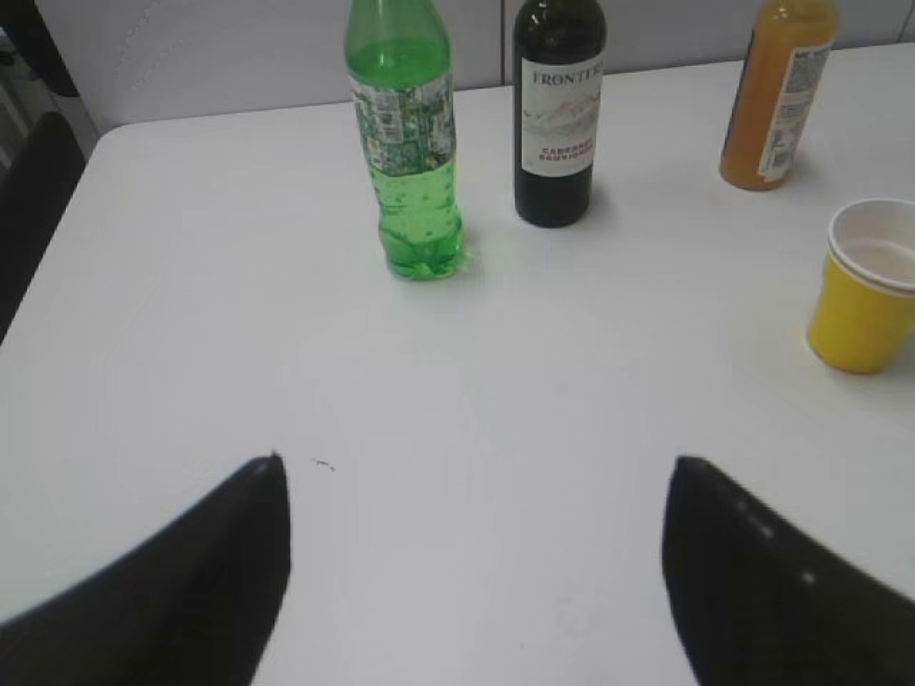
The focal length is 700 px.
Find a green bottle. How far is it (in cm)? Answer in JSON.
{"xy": [398, 50], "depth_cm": 38.6}
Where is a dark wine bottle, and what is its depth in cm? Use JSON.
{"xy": [561, 35], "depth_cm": 42.6}
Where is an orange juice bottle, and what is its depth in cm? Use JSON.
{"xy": [795, 29], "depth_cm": 46.0}
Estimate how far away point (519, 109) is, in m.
0.478
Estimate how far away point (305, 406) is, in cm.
43.8
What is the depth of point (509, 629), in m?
0.340
